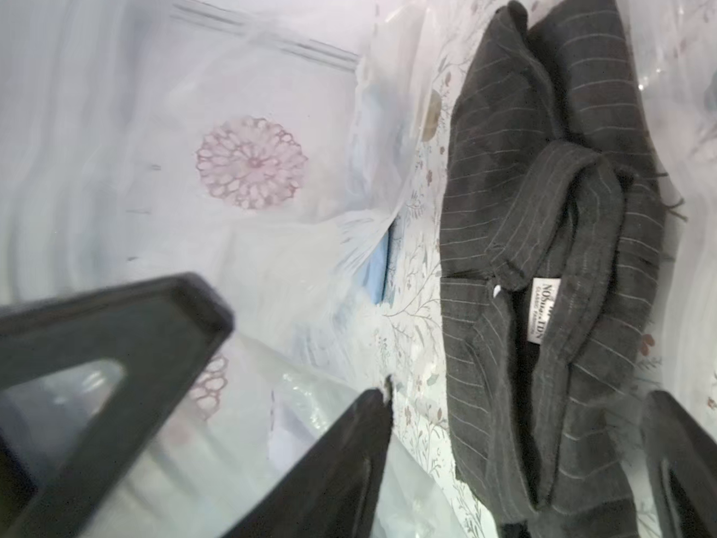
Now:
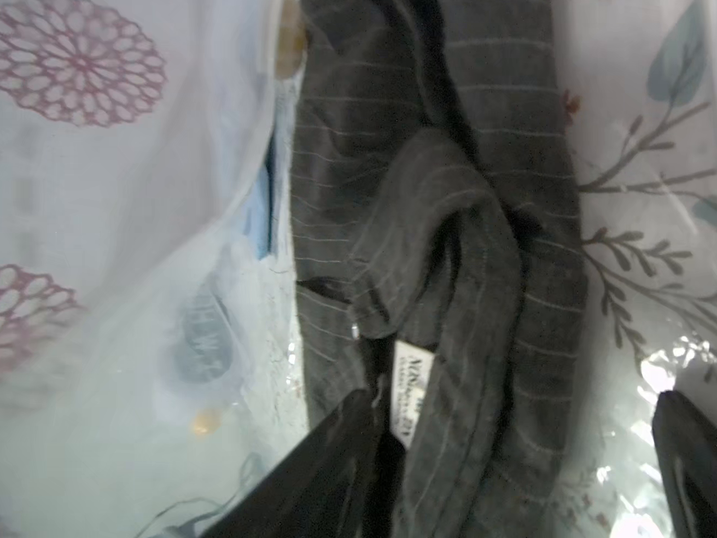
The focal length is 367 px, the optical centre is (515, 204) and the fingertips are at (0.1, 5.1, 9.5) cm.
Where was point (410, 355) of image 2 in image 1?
[544, 283]
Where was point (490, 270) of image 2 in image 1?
[602, 207]
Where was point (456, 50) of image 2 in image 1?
[578, 90]
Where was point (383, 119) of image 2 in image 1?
[524, 141]
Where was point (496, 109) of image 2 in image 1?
[604, 117]
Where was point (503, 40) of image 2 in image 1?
[608, 80]
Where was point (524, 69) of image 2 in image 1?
[619, 95]
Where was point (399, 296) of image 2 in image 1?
[534, 253]
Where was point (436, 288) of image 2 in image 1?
[563, 236]
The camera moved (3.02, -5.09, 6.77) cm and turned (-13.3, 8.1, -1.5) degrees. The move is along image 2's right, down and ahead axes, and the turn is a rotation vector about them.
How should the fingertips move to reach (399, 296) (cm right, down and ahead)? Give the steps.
Match in image 1: (534, 253)
Lens distortion: small
With the camera's turn undone = (534, 253) rotated by (13.3, -8.1, 1.5) degrees = (482, 167)
Shift in y = 167 - 296 = -129 px
Pixels from centre = 167 - 204 = -37 px
Depth = (focal length × move down - pixels from centre × move ahead) / shift = (367 × (-5.09) - (-37) × 6.77) / (-129) = (-1868.03 - (-250.49)) / (-129) = -1617.54 / (-129) = 12.5 cm
Right of the camera ≈ -4.0 cm
Down from the camera ≈ 2.9 cm
Offset = (right, down, depth) - fingertips = (-4.0, 2.9, 12.5) - (0.1, 5.1, 9.5) = (-4.1, -2.2, 3.0) cm
Between the fingers? no
